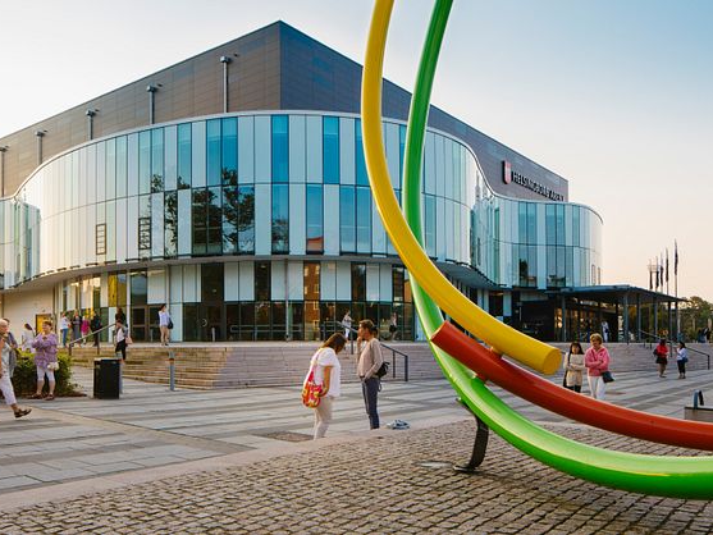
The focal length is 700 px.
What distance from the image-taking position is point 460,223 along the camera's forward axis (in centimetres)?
4188

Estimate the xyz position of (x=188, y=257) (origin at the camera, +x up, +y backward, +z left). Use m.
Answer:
(0.50, -35.92, 8.68)

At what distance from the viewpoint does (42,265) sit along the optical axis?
44.9 meters

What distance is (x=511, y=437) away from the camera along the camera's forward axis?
5854 millimetres

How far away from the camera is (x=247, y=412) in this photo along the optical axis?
537 inches

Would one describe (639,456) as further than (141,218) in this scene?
No

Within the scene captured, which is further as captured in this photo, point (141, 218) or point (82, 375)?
point (141, 218)

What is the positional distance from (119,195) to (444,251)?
1852 cm

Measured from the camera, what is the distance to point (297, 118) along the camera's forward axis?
3605 cm

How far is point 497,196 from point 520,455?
4898cm

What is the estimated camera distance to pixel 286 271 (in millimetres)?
36875

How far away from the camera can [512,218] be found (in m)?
58.4

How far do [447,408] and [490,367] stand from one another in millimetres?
8839

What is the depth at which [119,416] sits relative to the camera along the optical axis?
1271 cm

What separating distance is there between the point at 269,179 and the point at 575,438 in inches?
1105

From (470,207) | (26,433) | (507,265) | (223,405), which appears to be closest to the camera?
(26,433)

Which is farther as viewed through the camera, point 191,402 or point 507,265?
point 507,265

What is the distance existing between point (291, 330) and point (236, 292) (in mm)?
3613

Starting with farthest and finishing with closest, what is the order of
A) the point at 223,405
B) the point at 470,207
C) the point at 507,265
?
the point at 507,265 > the point at 470,207 > the point at 223,405

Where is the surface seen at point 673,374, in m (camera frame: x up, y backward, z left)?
(-4.41, -29.83, -13.08)

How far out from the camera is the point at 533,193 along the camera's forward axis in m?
73.5

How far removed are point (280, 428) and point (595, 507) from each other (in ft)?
21.7

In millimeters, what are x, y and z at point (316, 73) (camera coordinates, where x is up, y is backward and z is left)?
(12455, -45032, 2561)
